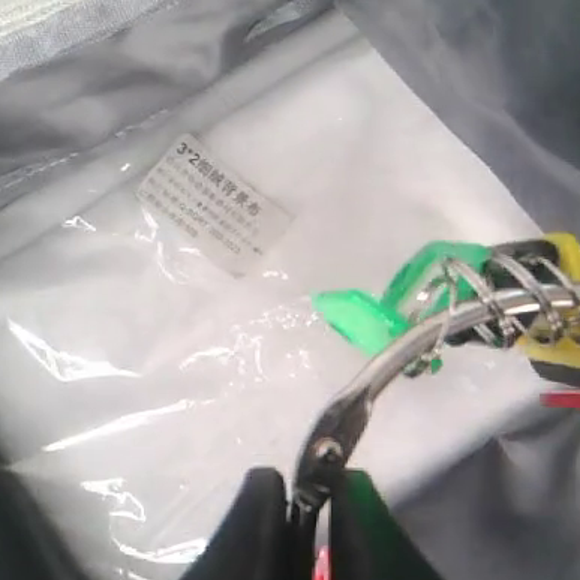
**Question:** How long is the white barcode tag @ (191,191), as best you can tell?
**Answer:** approximately 5.0 cm

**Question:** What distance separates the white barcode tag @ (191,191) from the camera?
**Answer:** approximately 27.0 cm

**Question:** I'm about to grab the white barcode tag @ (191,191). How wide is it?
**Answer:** approximately 2.9 cm

